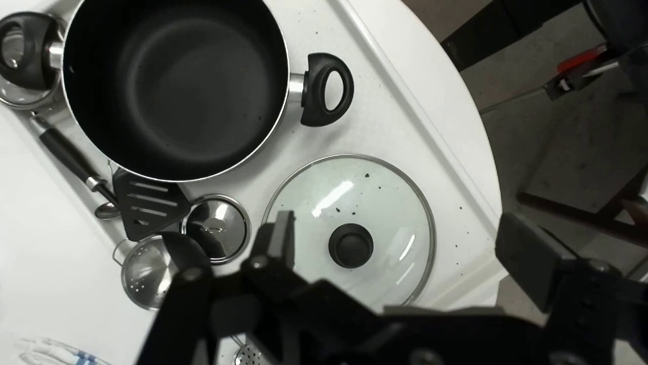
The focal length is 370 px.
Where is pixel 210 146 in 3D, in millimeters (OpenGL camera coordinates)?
(-159, 52, -516)

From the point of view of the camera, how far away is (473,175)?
0.536m

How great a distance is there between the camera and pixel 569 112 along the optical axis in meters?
1.388

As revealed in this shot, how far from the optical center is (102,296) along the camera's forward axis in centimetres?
53.7

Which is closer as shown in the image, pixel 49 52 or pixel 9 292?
pixel 49 52

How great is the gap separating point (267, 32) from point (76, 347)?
0.521 m

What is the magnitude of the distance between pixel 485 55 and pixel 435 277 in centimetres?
46.8

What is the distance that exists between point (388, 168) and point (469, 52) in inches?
15.50

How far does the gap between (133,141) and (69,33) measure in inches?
5.52

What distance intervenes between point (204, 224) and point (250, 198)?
2.95 inches

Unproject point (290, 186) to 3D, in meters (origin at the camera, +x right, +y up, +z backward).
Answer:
(-0.051, -0.005, -0.534)

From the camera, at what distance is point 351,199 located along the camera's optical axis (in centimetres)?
53.8

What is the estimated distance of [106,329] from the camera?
0.540 m

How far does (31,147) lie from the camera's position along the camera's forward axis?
0.522 meters

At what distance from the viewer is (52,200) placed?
0.528m

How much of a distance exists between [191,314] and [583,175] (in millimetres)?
1666

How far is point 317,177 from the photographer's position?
53.4 cm

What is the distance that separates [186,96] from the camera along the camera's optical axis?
20.29 inches

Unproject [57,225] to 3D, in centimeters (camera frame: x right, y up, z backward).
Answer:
(-38.1, -6.0, -53.0)

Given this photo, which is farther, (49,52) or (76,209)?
(76,209)
